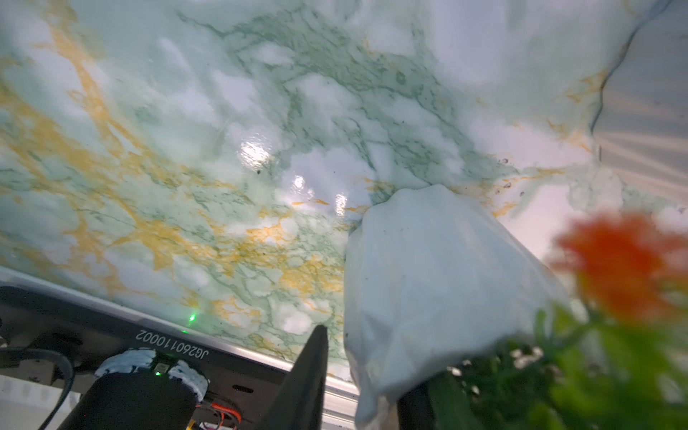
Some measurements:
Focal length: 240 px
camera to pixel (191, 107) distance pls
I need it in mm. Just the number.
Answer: 106
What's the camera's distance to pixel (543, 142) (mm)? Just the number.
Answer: 123
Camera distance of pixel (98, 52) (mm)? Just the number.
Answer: 96
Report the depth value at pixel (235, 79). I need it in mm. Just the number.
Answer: 103
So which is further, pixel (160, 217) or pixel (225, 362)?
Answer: pixel (225, 362)
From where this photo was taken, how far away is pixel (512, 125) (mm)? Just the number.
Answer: 118
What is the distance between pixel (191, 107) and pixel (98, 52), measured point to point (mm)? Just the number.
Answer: 37
